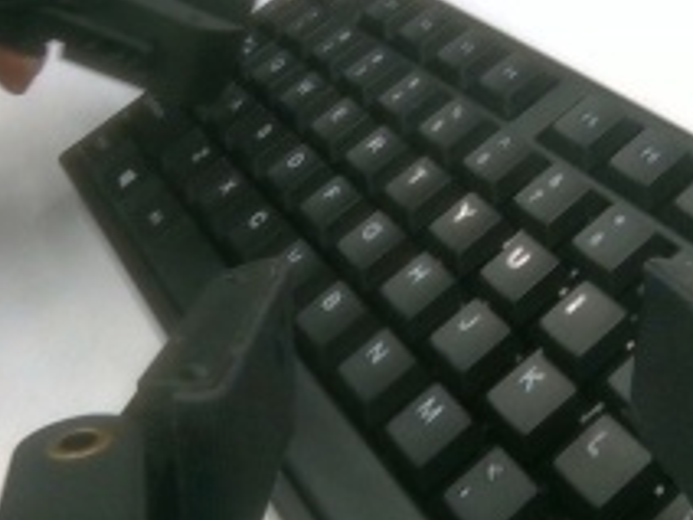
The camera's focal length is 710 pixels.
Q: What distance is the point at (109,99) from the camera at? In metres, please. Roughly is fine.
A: It's about 0.29m away.
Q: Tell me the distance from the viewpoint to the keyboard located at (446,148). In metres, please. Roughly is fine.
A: Roughly 0.18m.
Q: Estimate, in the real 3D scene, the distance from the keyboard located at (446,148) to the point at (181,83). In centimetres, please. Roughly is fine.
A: About 7cm.
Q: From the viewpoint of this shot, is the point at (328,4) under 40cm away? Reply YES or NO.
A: YES
